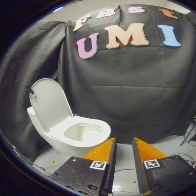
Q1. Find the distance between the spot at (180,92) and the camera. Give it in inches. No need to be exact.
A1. 21

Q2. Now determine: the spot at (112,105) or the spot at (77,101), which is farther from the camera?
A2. spot at (77,101)

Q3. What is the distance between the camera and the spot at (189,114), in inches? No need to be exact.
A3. 22

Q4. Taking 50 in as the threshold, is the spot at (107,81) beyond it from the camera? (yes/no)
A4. No.

